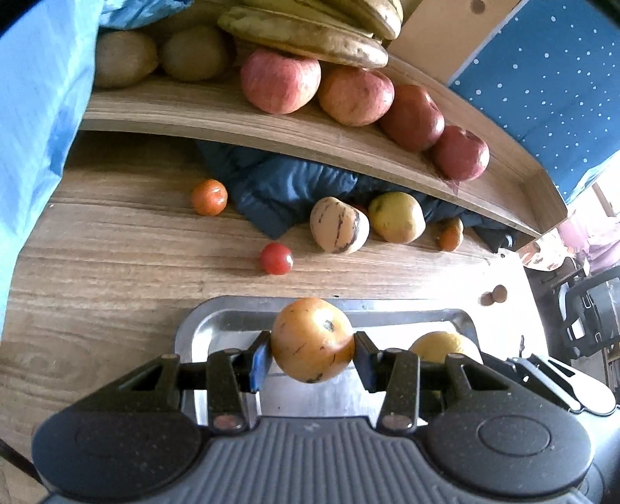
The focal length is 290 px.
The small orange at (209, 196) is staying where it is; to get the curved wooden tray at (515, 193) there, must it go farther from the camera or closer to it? closer
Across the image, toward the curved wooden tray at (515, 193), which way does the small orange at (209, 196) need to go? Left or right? right
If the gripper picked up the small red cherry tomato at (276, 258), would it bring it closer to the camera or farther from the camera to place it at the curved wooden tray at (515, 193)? farther
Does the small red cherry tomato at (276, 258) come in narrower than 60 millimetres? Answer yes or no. yes
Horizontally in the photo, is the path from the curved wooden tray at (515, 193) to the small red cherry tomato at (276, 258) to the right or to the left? left
